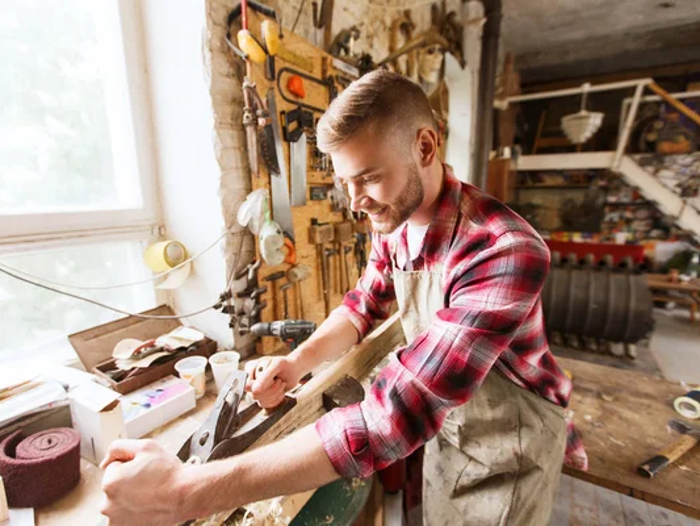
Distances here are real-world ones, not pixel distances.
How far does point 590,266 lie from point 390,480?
13.2 feet

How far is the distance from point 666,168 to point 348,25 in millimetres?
5429

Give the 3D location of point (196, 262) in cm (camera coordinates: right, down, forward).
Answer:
(-70, 0, 155)

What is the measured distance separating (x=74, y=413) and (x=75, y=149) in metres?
0.99

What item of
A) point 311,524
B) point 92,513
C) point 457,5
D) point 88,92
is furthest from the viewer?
point 457,5

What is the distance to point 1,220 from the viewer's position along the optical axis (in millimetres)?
1095

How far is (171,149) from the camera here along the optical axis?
1.49 meters

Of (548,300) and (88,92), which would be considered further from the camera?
(548,300)

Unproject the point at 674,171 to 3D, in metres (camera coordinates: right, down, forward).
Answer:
(4.61, -1.30, 5.11)

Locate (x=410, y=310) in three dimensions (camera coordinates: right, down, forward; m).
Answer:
(0.18, 0.15, 1.06)

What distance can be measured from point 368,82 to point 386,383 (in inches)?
26.8

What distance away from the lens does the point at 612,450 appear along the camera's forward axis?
1353mm

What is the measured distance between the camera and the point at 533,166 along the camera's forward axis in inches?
243

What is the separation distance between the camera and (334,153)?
0.85 m

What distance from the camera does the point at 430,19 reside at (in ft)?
10.7

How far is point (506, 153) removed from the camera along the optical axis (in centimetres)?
540

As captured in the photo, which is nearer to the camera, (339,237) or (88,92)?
(88,92)

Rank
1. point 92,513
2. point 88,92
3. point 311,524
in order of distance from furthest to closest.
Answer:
point 88,92, point 311,524, point 92,513

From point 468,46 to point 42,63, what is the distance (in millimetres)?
3631

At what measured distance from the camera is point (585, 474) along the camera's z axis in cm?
124

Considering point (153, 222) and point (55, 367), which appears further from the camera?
point (153, 222)

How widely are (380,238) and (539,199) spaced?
6.69 m

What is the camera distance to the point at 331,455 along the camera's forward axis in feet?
2.11
